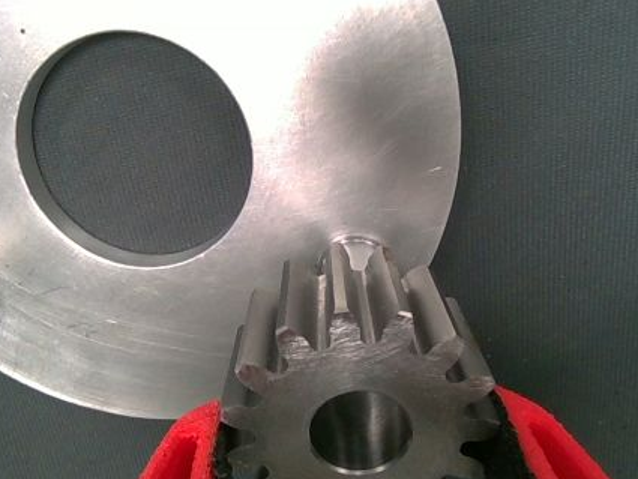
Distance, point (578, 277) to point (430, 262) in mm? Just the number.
39
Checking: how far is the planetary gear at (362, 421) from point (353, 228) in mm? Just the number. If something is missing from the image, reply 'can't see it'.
50
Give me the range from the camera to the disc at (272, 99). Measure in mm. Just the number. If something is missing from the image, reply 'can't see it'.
120
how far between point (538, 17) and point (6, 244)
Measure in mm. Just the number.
125
